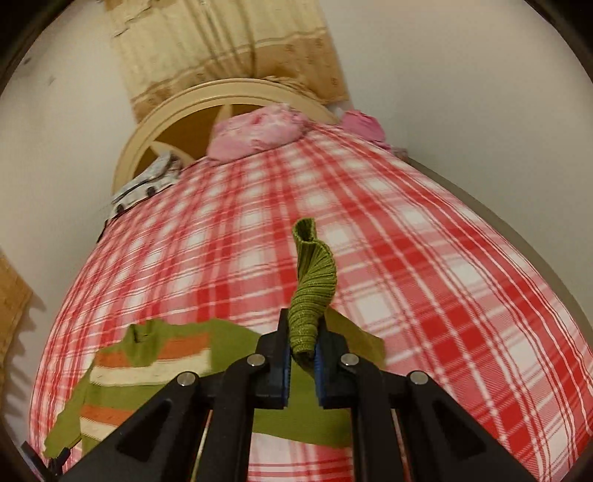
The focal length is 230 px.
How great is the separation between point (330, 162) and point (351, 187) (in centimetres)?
20.9

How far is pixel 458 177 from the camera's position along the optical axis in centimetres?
105.3

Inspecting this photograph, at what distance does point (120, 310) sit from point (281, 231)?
1.517ft

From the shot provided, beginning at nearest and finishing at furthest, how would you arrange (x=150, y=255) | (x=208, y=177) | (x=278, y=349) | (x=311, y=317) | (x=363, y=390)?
(x=363, y=390) → (x=278, y=349) → (x=311, y=317) → (x=150, y=255) → (x=208, y=177)

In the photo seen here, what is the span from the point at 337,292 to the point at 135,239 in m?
0.833

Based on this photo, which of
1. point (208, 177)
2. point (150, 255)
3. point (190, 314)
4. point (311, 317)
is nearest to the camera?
point (311, 317)

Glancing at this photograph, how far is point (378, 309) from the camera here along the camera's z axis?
0.943 ft

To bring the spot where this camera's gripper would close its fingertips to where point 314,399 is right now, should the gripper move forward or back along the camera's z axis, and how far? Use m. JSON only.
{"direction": "forward", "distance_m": 0.091}

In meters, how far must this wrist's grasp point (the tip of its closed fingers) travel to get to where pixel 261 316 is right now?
0.220

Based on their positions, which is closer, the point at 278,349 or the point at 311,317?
the point at 278,349

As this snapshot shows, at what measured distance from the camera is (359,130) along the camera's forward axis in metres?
1.200

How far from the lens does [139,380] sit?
0.911ft

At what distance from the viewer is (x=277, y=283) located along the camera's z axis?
371mm

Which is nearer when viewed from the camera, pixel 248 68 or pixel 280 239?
pixel 280 239

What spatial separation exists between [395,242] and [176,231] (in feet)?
2.070

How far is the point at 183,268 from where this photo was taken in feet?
1.593

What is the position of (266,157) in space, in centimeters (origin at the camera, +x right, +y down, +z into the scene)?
(-14.8, -44.8, 96.3)

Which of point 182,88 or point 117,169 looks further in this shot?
point 117,169

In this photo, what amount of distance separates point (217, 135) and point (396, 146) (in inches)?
52.65

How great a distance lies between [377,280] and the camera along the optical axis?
322 mm

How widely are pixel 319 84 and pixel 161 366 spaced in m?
1.678

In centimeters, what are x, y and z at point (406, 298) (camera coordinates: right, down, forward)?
(14.8, 5.9, 28.5)

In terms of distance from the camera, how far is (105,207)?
1.430 m

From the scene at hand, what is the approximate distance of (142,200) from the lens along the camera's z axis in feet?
3.804

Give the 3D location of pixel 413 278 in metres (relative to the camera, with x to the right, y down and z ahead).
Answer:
(0.170, 0.034, 0.305)

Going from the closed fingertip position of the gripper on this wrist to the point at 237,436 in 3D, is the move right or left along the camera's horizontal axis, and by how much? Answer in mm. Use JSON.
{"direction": "left", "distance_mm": 17}

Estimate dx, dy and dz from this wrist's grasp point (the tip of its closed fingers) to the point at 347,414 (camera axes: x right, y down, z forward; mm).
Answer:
(52, 135, 68)
